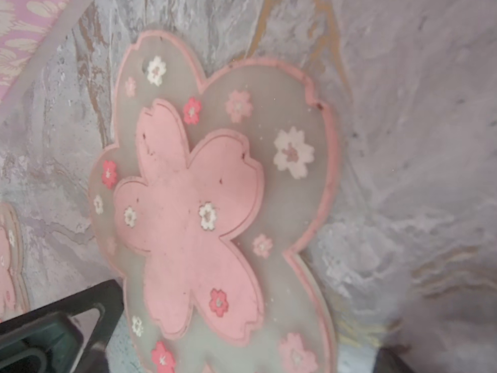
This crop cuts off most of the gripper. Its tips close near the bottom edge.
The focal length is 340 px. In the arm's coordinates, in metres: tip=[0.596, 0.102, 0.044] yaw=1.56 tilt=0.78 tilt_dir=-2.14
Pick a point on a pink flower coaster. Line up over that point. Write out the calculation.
Pink flower coaster: pixel (214, 179)
Where the gripper would land: (290, 331)
Error right in the picture ≈ -0.034 m
Error up in the picture ≈ 0.047 m
Picture right, in the arm's axes = (cos(yaw), sin(yaw)) = (cos(1.56), sin(1.56)) = (0.011, 1.000)
Picture up, in the arm's axes = (-sin(yaw), cos(yaw)) = (-1.000, 0.011)
Move = error right · picture right + error up · picture up = -0.034 · (0.011, 1.000) + 0.047 · (-1.000, 0.011) = (-0.047, -0.033) m
New position = tip + move = (0.596, 0.102) + (-0.047, -0.033) = (0.549, 0.069) m
Distance to move = √((-0.047)² + (-0.033)²) = 0.057 m
Lined up before the move (within 0.02 m)? 0.057 ≥ 0.02, so no
